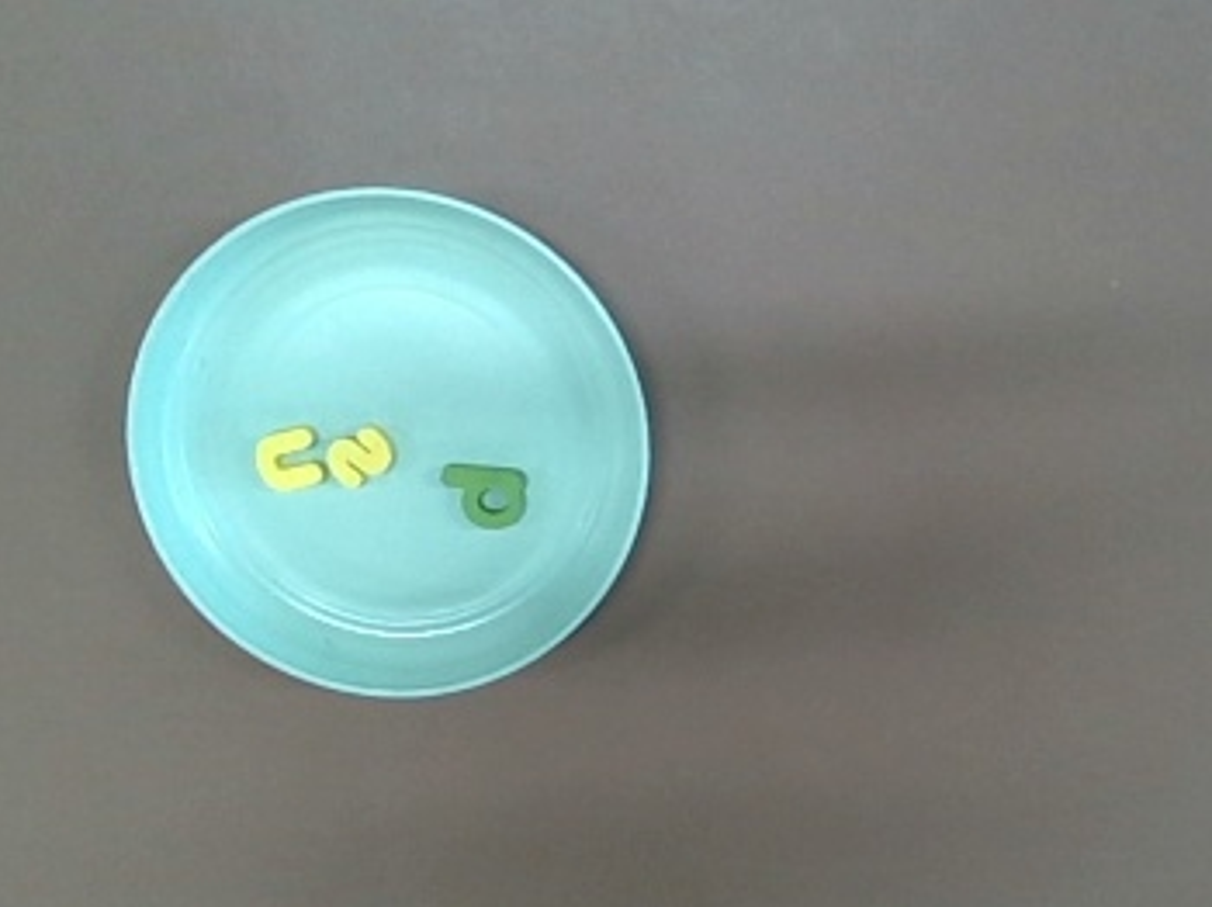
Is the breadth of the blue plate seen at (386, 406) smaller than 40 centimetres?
yes
